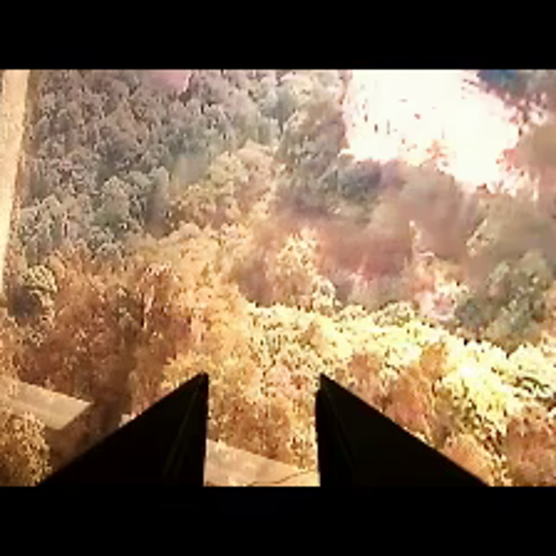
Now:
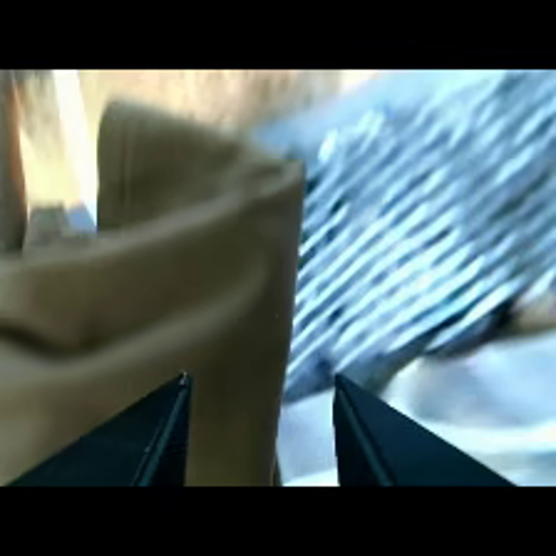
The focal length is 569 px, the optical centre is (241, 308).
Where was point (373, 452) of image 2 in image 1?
on the gripper
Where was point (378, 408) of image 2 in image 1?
on the gripper
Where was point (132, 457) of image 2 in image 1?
on the gripper
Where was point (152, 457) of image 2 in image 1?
on the gripper
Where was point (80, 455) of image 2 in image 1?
on the gripper
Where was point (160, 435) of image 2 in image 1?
on the gripper
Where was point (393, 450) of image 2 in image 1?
on the gripper
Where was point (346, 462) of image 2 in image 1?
on the gripper
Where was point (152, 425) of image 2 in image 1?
on the gripper
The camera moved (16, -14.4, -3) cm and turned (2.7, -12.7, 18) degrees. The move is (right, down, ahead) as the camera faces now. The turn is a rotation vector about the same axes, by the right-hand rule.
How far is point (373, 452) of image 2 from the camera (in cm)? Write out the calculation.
In image 1: it moves with the camera, so can't triangulate
Depth: about 12.6 cm
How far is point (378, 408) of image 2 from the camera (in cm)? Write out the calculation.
In image 1: it moves with the camera, so can't triangulate
Depth: about 13.8 cm
